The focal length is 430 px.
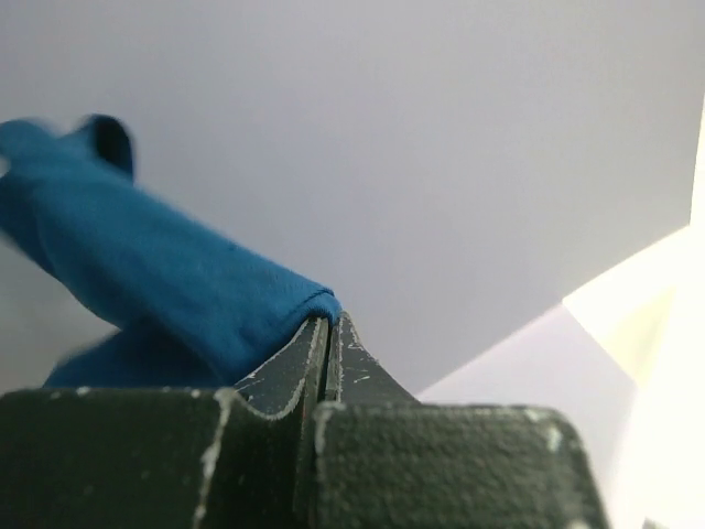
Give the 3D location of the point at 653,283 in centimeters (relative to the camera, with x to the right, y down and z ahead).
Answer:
(73.5, 4.0, 103.5)

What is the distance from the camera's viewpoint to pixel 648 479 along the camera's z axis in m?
0.812

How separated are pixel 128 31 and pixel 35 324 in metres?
0.441

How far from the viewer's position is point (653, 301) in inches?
39.96

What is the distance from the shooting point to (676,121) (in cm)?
77.8

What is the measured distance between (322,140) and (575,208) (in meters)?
0.548

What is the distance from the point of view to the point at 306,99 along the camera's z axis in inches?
21.22

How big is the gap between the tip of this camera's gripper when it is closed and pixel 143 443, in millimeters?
118

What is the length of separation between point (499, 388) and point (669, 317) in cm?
42.2

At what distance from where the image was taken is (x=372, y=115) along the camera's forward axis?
1.901 ft

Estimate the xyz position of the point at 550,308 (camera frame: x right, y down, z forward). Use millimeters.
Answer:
(487, 100, 1050)

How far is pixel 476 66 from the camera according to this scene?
58.2 cm

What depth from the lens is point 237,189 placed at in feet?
1.925

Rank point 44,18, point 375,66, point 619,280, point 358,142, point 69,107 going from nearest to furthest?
1. point 44,18
2. point 69,107
3. point 375,66
4. point 358,142
5. point 619,280

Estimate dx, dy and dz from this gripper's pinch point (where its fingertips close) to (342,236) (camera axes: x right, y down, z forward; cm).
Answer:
(-0.9, -6.7, 54.9)

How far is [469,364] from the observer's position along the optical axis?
3.535 feet

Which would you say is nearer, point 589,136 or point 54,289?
point 54,289

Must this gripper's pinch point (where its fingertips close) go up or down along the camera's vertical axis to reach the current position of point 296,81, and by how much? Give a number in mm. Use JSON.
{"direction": "up", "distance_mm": 244}

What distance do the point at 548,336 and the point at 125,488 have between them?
1.121 m

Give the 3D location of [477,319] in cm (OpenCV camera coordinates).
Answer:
(28.5, 11.6, 97.0)

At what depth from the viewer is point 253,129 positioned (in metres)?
0.541

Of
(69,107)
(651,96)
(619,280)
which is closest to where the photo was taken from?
(69,107)

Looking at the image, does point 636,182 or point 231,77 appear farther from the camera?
point 636,182

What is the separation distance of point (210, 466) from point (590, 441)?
1043 mm

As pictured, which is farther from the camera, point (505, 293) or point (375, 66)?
point (505, 293)

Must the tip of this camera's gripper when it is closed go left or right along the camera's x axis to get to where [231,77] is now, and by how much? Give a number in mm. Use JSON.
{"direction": "left", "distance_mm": 132}

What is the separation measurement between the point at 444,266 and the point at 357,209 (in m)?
0.241
